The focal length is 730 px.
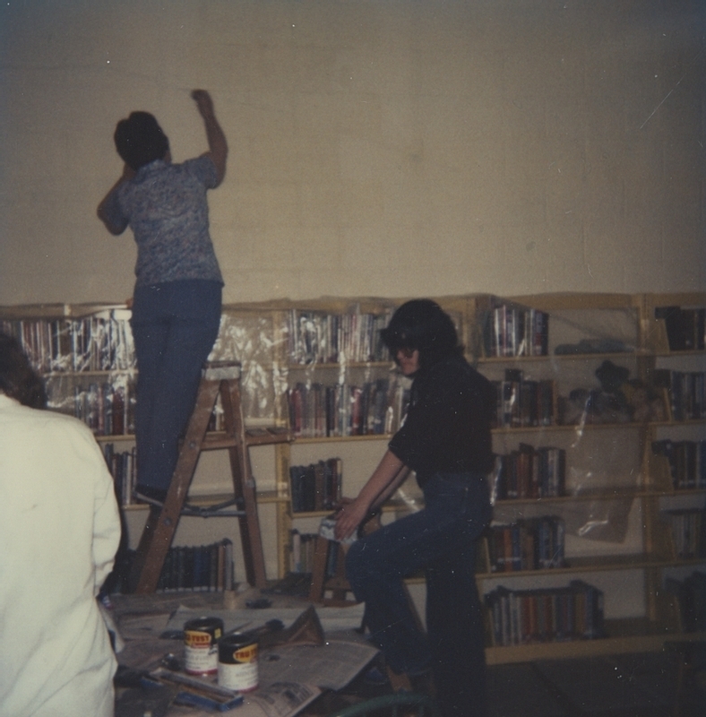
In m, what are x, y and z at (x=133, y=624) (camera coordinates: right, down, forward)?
(-0.58, 0.70, 1.92)

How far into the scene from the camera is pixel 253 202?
3.55 meters

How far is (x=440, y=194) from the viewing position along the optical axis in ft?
12.1

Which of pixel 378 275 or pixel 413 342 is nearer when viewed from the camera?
pixel 413 342

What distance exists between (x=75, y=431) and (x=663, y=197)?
3.47 m

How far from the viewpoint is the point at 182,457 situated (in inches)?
102

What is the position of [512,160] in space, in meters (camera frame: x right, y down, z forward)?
(0.81, -1.01, 3.74)

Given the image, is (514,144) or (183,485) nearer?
(183,485)

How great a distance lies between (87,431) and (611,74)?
3.44 metres

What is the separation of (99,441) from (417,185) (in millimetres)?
1943

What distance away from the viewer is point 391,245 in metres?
3.68

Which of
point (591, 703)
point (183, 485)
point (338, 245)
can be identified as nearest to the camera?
point (183, 485)

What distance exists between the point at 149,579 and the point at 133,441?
97 centimetres

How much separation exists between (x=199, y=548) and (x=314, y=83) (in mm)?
2258

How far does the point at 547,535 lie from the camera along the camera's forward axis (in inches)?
137

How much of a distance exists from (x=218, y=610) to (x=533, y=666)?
1994 millimetres

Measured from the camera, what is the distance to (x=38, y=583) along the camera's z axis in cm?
124

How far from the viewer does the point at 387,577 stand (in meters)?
2.33

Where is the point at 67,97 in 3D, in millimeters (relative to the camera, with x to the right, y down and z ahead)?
(-1319, -1207, 3387)

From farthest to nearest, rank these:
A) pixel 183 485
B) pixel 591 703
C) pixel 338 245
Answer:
pixel 338 245
pixel 591 703
pixel 183 485

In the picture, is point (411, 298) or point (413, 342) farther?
point (411, 298)

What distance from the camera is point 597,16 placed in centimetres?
373

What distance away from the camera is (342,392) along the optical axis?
11.0ft
